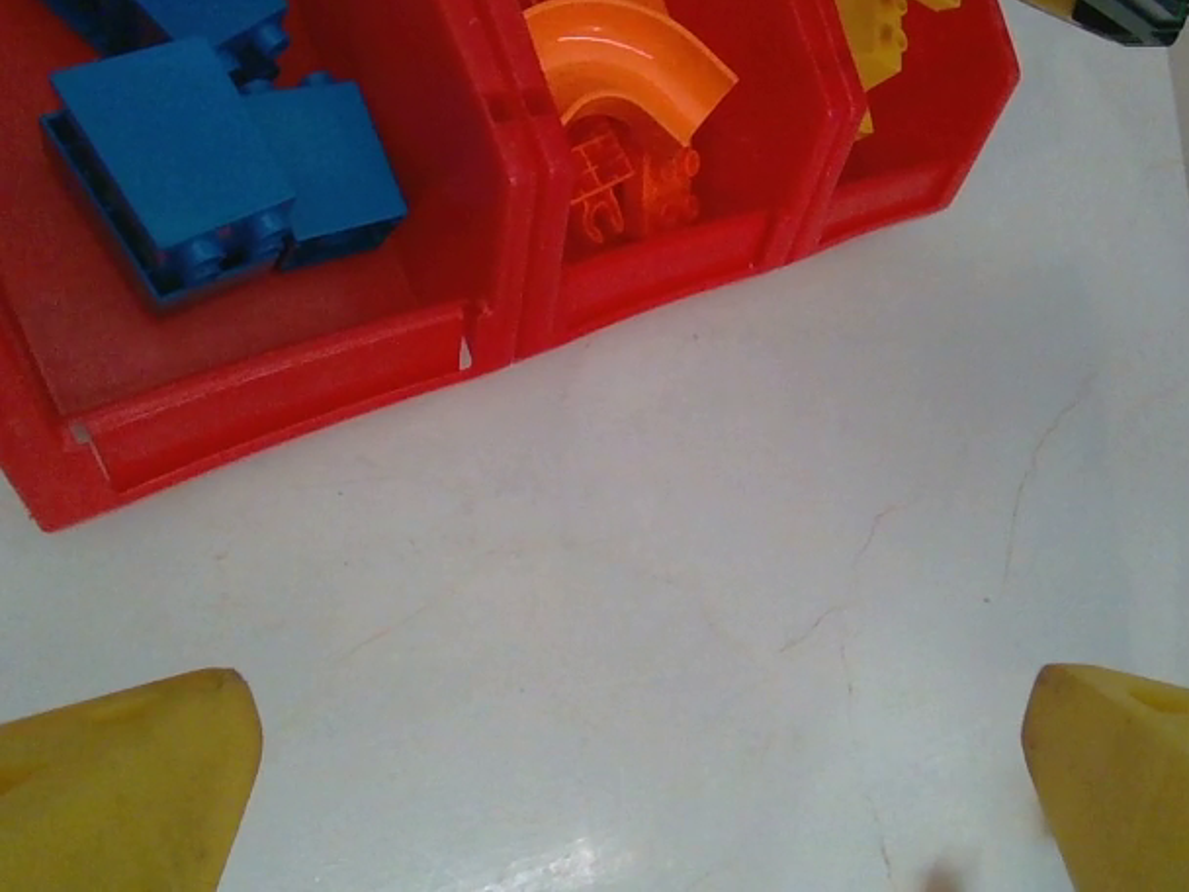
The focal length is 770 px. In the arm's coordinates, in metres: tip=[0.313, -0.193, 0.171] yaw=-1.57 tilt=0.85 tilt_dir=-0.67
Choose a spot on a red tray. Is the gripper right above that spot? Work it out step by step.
Red tray: at (646, 286)
Going straight down, the gripper lands at: (331, 627)
Error right in the picture ≈ 0.083 m
Error up in the picture ≈ 0.105 m
Picture right, in the arm's axes = (cos(yaw), sin(yaw)) = (cos(-1.57), sin(-1.57)) = (0.001, -1.000)
Picture up, in the arm's axes = (-sin(yaw), cos(yaw)) = (1.000, 0.001)
Move = error right × picture right + error up × picture up = 0.083 × (0.001, -1.000) + 0.105 × (1.000, 0.001) = (0.105, -0.083) m
Target = tip + move = (0.313, -0.193) + (0.105, -0.083) = (0.418, -0.276) m
Length of the move = √(0.105² + (-0.083)²) = 0.134 m
Lined up (within 0.02 m)? 0.134 ≥ 0.02, so no
